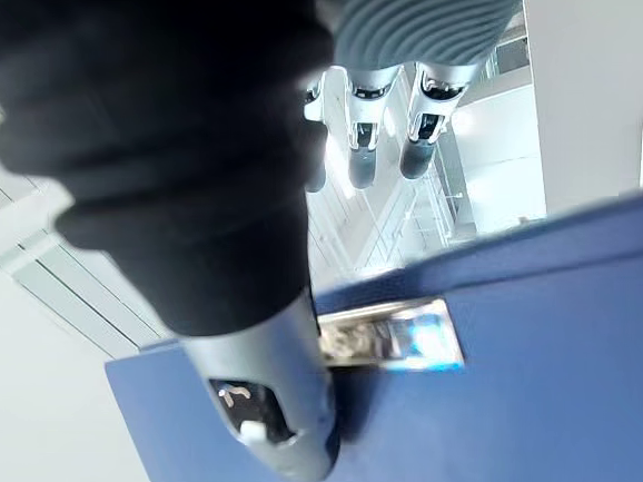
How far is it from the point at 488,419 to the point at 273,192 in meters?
0.098

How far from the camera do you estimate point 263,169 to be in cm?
6.8

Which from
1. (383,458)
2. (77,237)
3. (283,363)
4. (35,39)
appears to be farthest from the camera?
(383,458)

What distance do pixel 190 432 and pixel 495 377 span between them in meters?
0.175

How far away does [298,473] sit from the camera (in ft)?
0.362

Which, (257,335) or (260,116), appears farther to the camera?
(257,335)

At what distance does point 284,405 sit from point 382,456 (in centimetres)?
7.7

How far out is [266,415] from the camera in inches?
3.55

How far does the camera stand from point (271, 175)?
2.79 inches

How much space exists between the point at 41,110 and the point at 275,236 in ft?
0.153

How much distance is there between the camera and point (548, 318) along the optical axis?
81 millimetres

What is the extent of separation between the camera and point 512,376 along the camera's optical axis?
3.50 inches

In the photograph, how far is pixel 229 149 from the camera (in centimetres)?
6.1

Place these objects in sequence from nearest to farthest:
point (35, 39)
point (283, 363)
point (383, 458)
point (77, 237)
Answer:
point (35, 39) < point (77, 237) < point (283, 363) < point (383, 458)

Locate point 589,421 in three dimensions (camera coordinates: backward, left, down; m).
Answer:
(-0.093, -0.077, 0.052)

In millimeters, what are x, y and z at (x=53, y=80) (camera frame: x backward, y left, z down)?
(-50, 38, -23)

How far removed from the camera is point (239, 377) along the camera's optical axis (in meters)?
0.089

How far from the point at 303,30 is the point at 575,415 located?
119 millimetres

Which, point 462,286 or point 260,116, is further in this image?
point 462,286

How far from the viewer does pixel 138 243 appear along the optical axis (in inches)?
2.85

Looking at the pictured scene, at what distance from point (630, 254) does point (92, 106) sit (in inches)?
4.24

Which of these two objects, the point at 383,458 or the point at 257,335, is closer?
the point at 257,335

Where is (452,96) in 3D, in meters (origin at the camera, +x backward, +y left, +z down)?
(-0.168, -0.063, -0.070)
